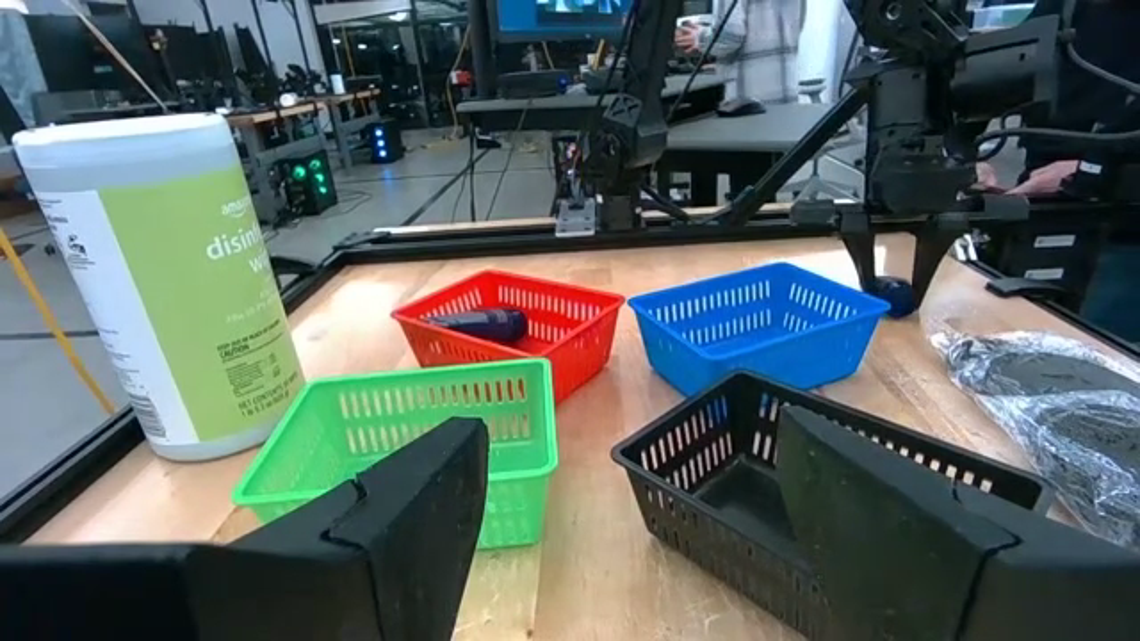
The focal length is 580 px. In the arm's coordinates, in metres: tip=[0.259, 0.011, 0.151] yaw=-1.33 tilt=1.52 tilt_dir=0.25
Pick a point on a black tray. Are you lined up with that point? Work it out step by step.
Black tray: pixel (699, 460)
Where the gripper would land if lowered straight down: below the image
Error right in the image ≈ 0.048 m
Error up in the image ≈ 0.185 m
Image right, in the arm's axes = (cos(yaw), sin(yaw)) = (cos(-1.33), sin(-1.33)) = (0.238, -0.971)
Image up, in the arm's axes = (-sin(yaw), cos(yaw)) = (0.971, 0.238)
Move = error right × image right + error up × image up = 0.048 × (0.238, -0.971) + 0.185 × (0.971, 0.238) = (0.191, -0.003) m
New position = tip + move = (0.259, 0.011) + (0.191, -0.003) = (0.450, 0.008) m
Distance to move = √(0.191² + (-0.003)²) = 0.191 m
Lined up (within 0.02 m)? 0.191 ≥ 0.02, so no
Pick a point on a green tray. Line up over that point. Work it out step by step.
Green tray: pixel (358, 415)
Where the gripper would land if lowered straight down: below the image
Error right in the image ≈ -0.165 m
Error up in the image ≈ 0.229 m
Image right, in the arm's axes = (cos(yaw), sin(yaw)) = (cos(-1.33), sin(-1.33)) = (0.238, -0.971)
Image up, in the arm's axes = (-sin(yaw), cos(yaw)) = (0.971, 0.238)
Move = error right × image right + error up × image up = -0.165 × (0.238, -0.971) + 0.229 × (0.971, 0.238) = (0.183, 0.215) m
New position = tip + move = (0.259, 0.011) + (0.183, 0.215) = (0.442, 0.226) m
Distance to move = √(0.183² + 0.215²) = 0.282 m
Lined up already (within 0.02 m)? 0.282 ≥ 0.02, so no
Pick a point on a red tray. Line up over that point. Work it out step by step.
Red tray: pixel (547, 300)
Where the gripper would land if lowered straight down: below the image
Error right in the image ≈ -0.047 m
Error up in the image ≈ 0.391 m
Image right, in the arm's axes = (cos(yaw), sin(yaw)) = (cos(-1.33), sin(-1.33)) = (0.238, -0.971)
Image up, in the arm's axes = (-sin(yaw), cos(yaw)) = (0.971, 0.238)
Move = error right × image right + error up × image up = -0.047 × (0.238, -0.971) + 0.391 × (0.971, 0.238) = (0.368, 0.139) m
New position = tip + move = (0.259, 0.011) + (0.368, 0.139) = (0.627, 0.150) m
Distance to move = √(0.368² + 0.139²) = 0.393 m
Lined up already (within 0.02 m)? 0.393 ≥ 0.02, so no
